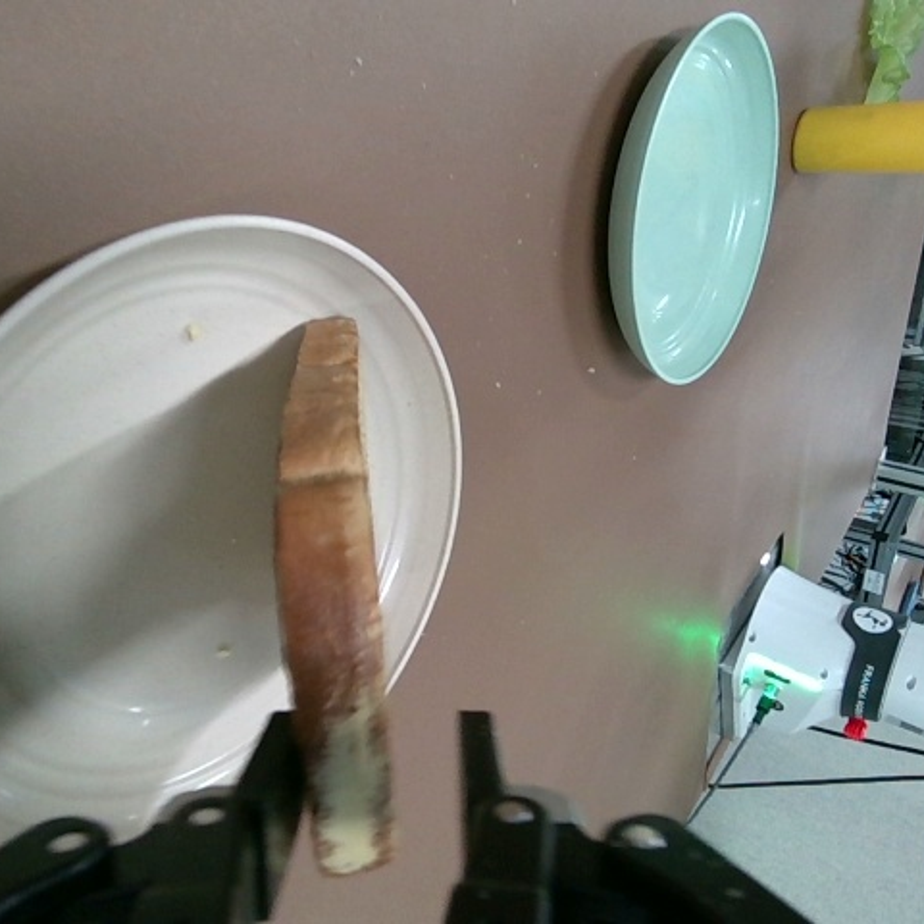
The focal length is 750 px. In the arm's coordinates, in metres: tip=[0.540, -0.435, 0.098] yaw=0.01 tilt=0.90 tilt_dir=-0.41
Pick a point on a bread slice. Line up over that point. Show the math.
Bread slice: pixel (326, 534)
Where the gripper would land: (147, 597)
Offset right in the image ≈ 0.000 m
Offset up in the image ≈ 0.050 m
Image right, in the arm's axes = (cos(yaw), sin(yaw)) = (cos(0.01), sin(0.01)) = (1.000, 0.010)
Image up, in the arm's axes = (-sin(yaw), cos(yaw)) = (-0.010, 1.000)
Move = offset right * image right + offset up * image up = 0.000 * (1.000, 0.010) + 0.050 * (-0.010, 1.000) = (-0.001, 0.050) m
Target = tip + move = (0.540, -0.435) + (-0.001, 0.050) = (0.539, -0.385) m
Distance to move = sqrt((-0.001)^2 + 0.050^2) = 0.050 m
Lined up already (within 0.02 m)? 0.050 >= 0.02, so no
